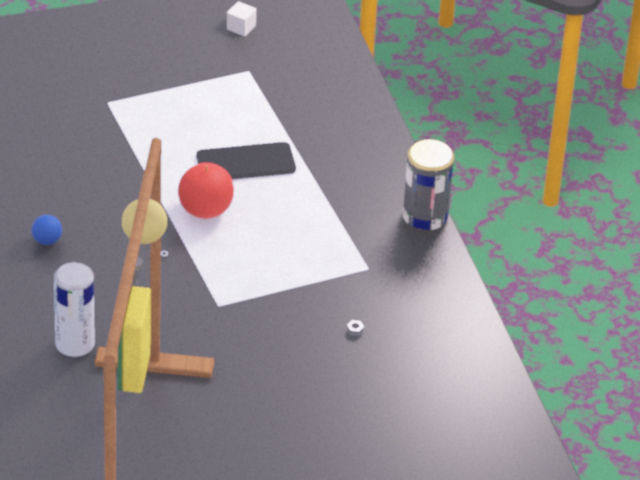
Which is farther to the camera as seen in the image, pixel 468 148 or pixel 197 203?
pixel 468 148

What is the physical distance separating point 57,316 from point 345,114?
665 mm

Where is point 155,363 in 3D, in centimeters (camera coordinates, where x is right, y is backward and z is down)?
(-22.4, -394.4, 16.8)

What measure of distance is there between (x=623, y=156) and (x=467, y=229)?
36.4cm

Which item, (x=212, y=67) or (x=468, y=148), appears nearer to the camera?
(x=212, y=67)

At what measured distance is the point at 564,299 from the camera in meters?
5.02

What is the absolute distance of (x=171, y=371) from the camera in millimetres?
3942

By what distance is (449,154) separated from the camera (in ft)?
13.53

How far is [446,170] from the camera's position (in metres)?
4.11

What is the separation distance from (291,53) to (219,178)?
1.316 feet

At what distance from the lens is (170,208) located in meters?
4.20

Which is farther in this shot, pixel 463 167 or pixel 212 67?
pixel 463 167

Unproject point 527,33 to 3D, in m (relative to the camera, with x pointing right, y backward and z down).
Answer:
(0.398, -5.564, -0.396)

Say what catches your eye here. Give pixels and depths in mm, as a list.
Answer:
- sponge (134, 341): 3465 mm
- phone (251, 159): 4271 mm

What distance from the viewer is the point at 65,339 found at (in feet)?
12.92

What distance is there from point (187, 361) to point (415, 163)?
44.8 cm

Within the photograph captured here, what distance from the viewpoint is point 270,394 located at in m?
3.93

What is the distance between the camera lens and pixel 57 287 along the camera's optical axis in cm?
388.4
